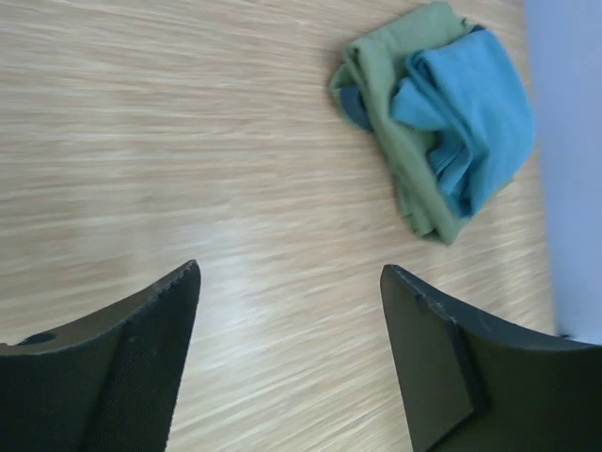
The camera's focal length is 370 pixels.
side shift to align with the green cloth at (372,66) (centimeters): 7 to the right
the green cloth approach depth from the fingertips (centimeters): 23
